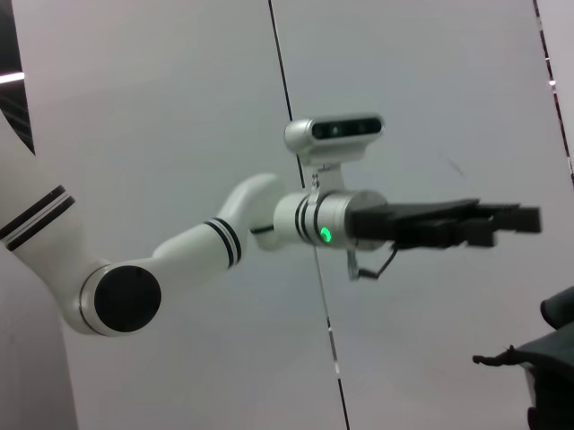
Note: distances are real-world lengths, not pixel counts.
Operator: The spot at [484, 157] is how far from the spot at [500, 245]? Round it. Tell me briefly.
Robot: Approximately 13 cm.
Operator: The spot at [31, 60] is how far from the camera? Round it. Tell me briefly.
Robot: About 83 cm from the camera.
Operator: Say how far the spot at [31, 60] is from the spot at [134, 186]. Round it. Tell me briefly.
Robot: 25 cm
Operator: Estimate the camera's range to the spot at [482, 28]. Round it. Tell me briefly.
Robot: 82 cm from the camera.
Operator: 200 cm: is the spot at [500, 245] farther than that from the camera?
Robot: no
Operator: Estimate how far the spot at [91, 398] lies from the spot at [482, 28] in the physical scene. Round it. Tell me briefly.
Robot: Just about 80 cm.
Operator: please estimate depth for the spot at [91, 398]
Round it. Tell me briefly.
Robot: The camera is 81 cm from the spot at [91, 398].
